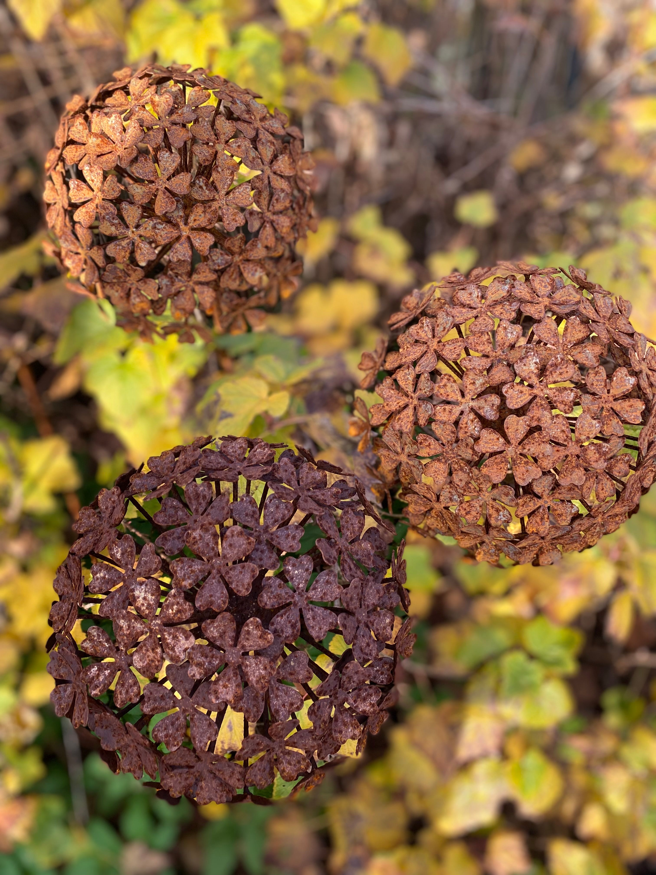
Prompt: Estimate the extra distance from the camera to the spot at pixel [257, 211] compared with the rusty metal flower ball at [229, 619].
Response: 5.9 cm.

Prompt: From this vantage point, how far off is the spot at pixel [524, 311]?
Response: 31.3 cm.

Prompt: Depth estimate for the spot at pixel [347, 527], please.
Response: 30.4 cm.

